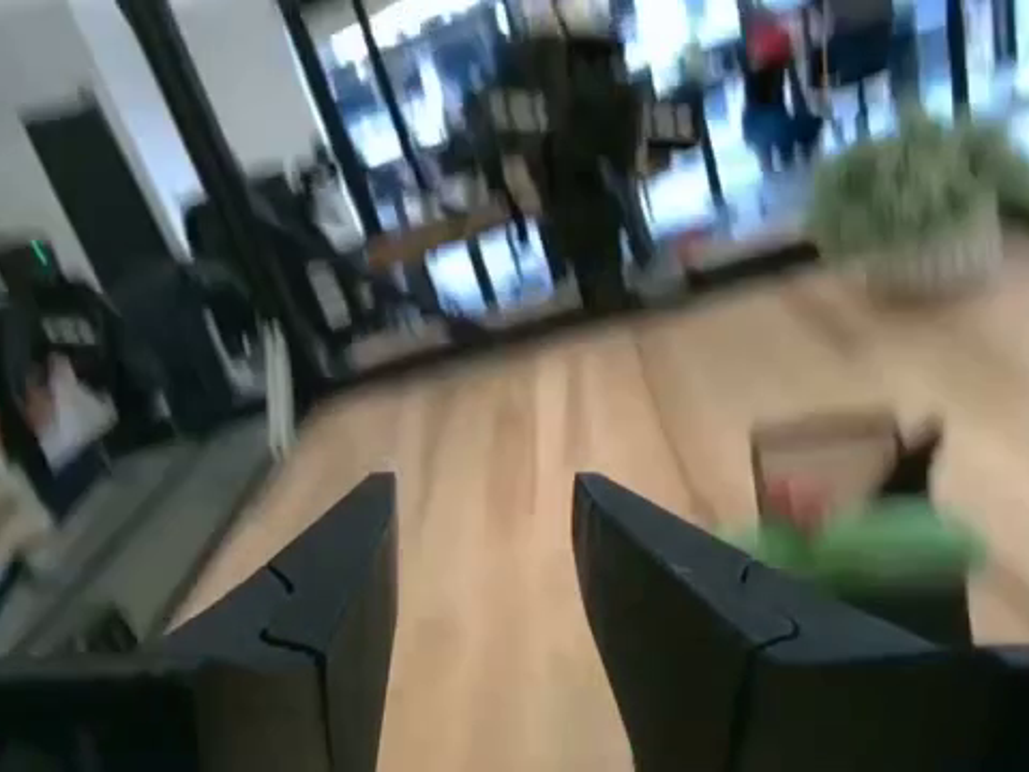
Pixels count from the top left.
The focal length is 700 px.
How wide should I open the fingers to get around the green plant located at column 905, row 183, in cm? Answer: roughly 9.1 cm
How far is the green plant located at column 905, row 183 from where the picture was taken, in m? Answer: roughly 0.524 m
